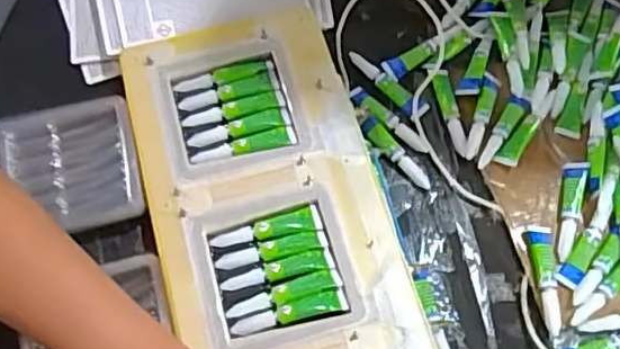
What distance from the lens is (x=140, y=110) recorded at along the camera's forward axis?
1.697 ft

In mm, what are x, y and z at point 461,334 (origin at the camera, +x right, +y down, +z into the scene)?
(113, 119, 484)

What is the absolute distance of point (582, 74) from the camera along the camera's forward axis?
55.0cm

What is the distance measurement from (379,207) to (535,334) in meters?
0.15

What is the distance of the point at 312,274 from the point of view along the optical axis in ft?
1.52

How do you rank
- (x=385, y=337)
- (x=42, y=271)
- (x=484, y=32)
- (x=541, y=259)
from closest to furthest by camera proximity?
(x=42, y=271) < (x=385, y=337) < (x=541, y=259) < (x=484, y=32)

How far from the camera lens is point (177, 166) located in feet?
1.62

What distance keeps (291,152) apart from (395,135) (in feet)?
0.31

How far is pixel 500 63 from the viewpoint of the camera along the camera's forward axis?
0.57 metres

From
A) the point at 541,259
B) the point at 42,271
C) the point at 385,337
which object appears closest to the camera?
the point at 42,271

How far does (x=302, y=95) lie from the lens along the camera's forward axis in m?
0.52

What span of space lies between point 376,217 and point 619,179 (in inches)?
7.79

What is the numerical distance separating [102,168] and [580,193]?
37.6 centimetres

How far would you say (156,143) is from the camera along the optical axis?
1.658ft

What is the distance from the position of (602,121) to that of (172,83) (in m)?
0.35

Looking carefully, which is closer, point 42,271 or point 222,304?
point 42,271

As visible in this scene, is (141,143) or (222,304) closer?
(222,304)

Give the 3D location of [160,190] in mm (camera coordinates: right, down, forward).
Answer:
(-112, 12, 486)

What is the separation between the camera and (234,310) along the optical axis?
1.492 feet

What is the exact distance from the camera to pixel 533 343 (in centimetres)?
48.0

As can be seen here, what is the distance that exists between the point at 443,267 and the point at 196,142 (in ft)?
0.71

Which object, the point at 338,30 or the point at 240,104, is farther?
the point at 338,30

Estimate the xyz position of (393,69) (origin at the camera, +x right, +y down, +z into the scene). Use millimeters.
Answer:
(73, -92, 565)
